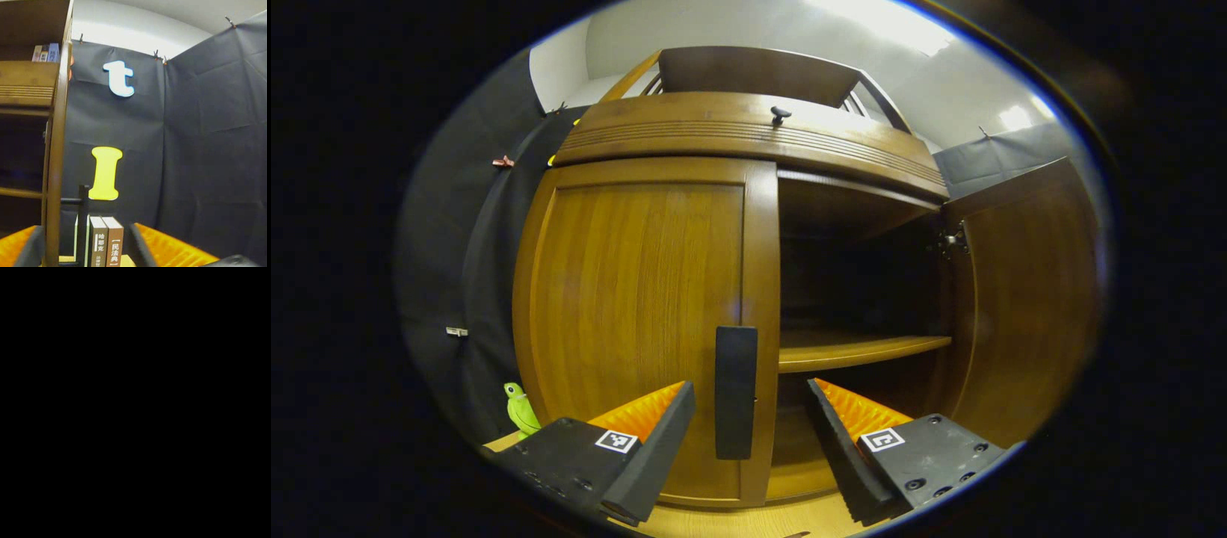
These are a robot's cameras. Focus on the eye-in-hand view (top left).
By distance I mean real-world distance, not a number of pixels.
Q: Judging from the image, how far is point <185, 24> from point <181, 140>?
A: 222.7 centimetres.
Q: Are the camera and point <0, 161> less than 35 centimetres apart?
A: Nope.
Q: What depth does the camera see point <160, 173> at?
A: 113.7 centimetres.
